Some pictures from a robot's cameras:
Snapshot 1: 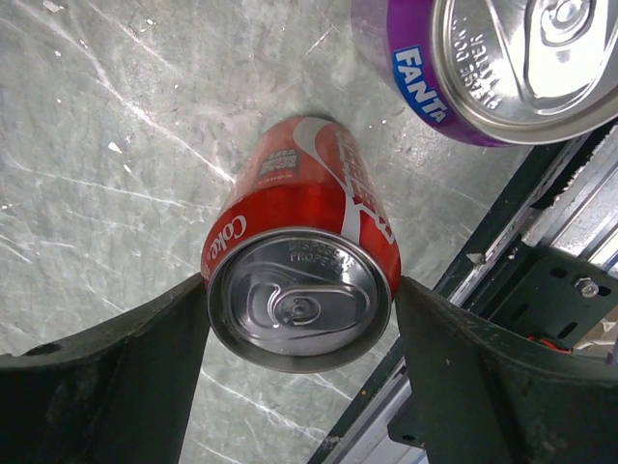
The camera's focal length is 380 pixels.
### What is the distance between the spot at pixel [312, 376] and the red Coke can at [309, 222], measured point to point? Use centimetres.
22.1

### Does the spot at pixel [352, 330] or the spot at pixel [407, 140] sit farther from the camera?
spot at pixel [407, 140]

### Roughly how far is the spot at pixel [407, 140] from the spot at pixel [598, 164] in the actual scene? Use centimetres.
10.8

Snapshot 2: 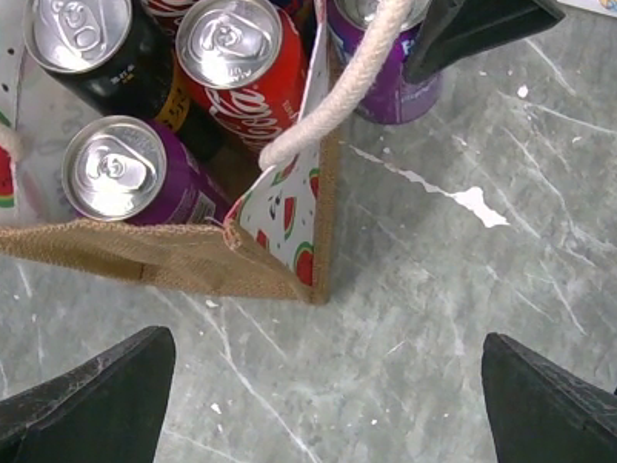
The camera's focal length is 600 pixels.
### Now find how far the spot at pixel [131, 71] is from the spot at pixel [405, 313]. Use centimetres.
21.0

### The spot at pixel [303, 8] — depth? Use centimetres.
34.3

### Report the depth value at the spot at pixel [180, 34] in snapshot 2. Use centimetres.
31.1

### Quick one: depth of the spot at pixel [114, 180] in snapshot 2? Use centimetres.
30.0

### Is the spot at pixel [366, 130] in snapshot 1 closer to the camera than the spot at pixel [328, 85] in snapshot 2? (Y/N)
Y

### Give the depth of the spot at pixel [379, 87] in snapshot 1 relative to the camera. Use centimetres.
18.9

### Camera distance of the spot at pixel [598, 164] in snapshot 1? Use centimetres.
20.7

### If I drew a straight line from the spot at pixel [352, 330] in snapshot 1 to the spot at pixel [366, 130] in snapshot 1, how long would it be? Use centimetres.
11.8

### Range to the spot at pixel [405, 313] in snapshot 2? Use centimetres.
37.7

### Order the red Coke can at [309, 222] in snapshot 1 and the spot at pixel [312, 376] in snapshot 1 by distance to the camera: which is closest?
red Coke can at [309, 222] in snapshot 1

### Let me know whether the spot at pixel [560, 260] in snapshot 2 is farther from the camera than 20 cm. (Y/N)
Y

